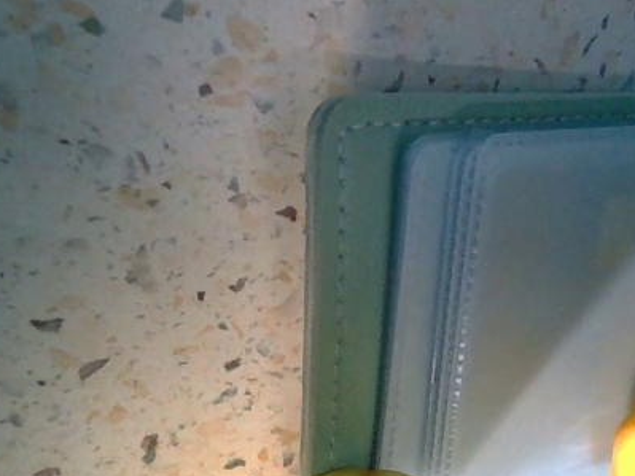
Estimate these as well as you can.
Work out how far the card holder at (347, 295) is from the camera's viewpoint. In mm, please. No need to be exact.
81 mm.
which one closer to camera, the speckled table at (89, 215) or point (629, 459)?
The speckled table at (89, 215).
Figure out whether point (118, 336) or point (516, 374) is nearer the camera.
Point (118, 336).
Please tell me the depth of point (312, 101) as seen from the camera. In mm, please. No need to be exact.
78 mm.
